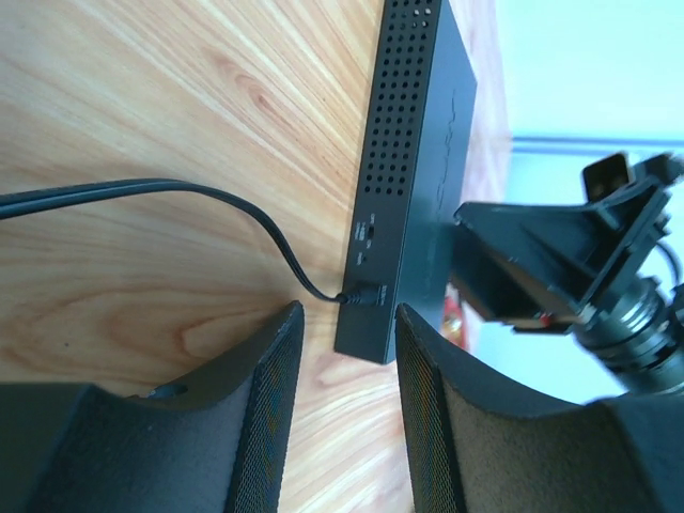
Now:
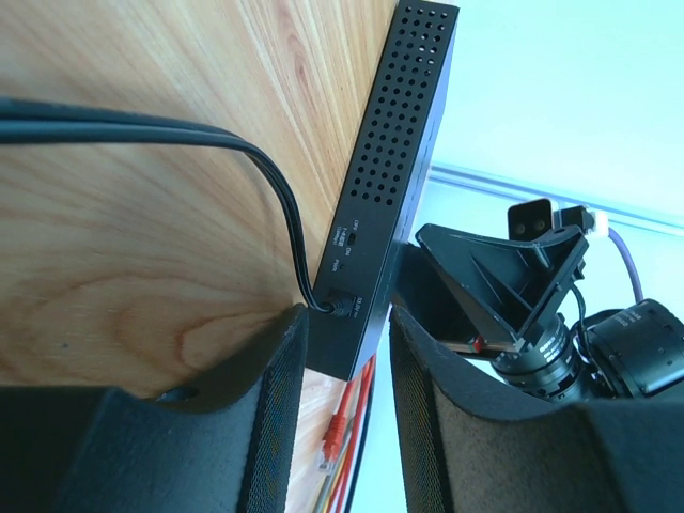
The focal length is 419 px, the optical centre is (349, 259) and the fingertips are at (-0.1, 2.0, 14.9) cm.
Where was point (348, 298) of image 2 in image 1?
[371, 287]
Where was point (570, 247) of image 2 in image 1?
[643, 202]
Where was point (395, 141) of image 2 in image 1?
[399, 133]
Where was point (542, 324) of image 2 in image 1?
[616, 290]
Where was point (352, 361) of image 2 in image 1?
[384, 347]
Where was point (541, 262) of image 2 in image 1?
[607, 223]
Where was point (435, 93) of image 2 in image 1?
[432, 80]
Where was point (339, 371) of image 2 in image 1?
[375, 356]
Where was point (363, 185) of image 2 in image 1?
[375, 180]
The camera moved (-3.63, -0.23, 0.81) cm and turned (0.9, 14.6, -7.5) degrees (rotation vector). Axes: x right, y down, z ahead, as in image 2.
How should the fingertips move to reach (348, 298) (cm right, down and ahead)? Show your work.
In image 1: (371, 287)
Lens distortion: small
Without the rotation = (371, 287) rotated by (-0.9, -14.6, 7.5) degrees = (259, 290)
Parallax in x = 259 − 348 = -89 px
Pixels from centre = 259 − 349 = -90 px
Depth = (focal length × move right − pixels from centre × move ahead) / parallax = (419 × (-3.63) − (-90) × 0.81) / (-89) = (-1520.97 − (-72.9)) / (-89) = -1448.07 / (-89) = 16.3 cm
Right of the camera = (x − centre x) × depth / focal length = (348 − 349) × 16.3 / 419 = 0.0 cm
Down from the camera = (y − centre y) × depth / focal length = (298 − 259) × 16.3 / 419 = 1.5 cm
From the fingertips = (right, down, depth) − fingertips = (0.0, 1.5, 16.3) − (-0.1, 2.0, 14.9) = (0.1, -0.5, 1.4) cm
Would closing now pinch that exact spot? maybe
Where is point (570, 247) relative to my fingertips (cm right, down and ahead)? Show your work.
In image 1: (643, 202)
Lens distortion: small
Without the rotation = (643, 202) rotated by (-0.9, -14.6, 7.5) degrees = (509, 243)
Parallax in x = 509 − 570 = -61 px
Pixels from centre = 509 − 349 = 160 px
Depth = (focal length × move right − pixels from centre × move ahead) / parallax = (419 × (-3.63) − 160 × 0.81) / (-61) = (-1520.97 − 129.6) / (-61) = -1650.57 / (-61) = 27.1 cm
Right of the camera ≈ 14.5 cm
Down from the camera ≈ -0.8 cm
From the fingertips = (right, down, depth) − fingertips = (14.5, -0.8, 27.1) − (-0.1, 2.0, 14.9) = (14.6, -2.8, 12.2) cm
Would closing now pinch that exact spot? no
